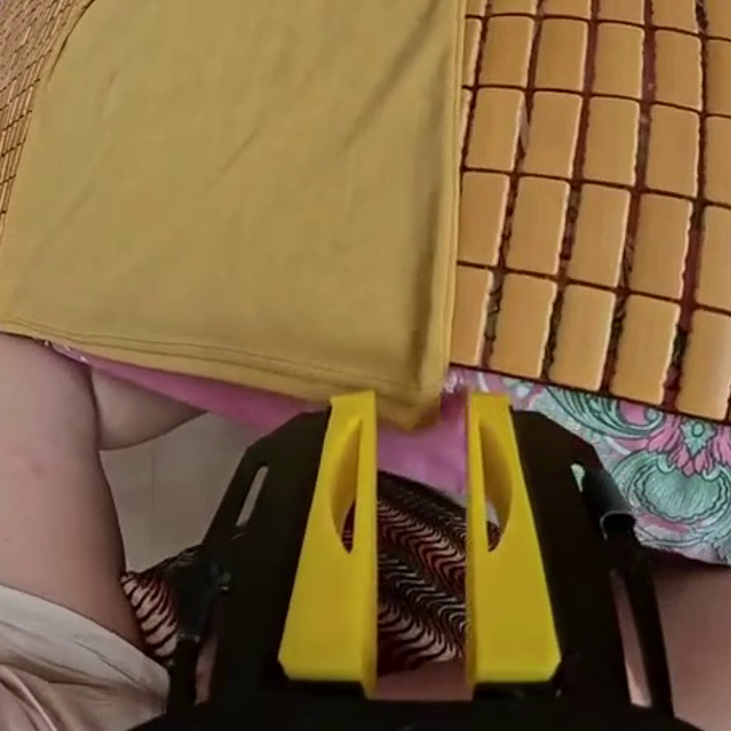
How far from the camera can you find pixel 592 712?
40 millimetres

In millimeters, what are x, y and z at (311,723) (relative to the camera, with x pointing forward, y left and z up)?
(44, 8, -43)

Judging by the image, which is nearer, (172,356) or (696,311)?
(696,311)

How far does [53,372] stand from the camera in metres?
0.39

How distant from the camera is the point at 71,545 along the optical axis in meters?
0.30

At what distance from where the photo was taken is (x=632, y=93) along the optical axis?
0.14 metres

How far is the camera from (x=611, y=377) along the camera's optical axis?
5.65 inches

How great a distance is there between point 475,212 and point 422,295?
0.04m

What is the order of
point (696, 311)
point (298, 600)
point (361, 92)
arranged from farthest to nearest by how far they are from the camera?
1. point (361, 92)
2. point (696, 311)
3. point (298, 600)

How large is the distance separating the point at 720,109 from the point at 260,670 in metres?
0.21

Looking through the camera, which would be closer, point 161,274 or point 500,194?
point 500,194

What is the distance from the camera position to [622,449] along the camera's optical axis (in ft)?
0.48

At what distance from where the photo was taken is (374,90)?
0.18 meters

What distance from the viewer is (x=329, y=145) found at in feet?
0.62

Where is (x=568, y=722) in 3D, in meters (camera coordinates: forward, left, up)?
(0.040, -0.023, -0.043)

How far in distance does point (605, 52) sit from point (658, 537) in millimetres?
198

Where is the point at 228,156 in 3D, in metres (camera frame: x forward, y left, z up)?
(0.221, 0.074, 0.110)

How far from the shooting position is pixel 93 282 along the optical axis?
0.937 feet

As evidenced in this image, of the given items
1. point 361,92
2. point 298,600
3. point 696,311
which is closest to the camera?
point 298,600

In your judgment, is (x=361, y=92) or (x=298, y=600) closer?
(x=298, y=600)

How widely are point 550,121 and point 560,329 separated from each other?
0.267ft
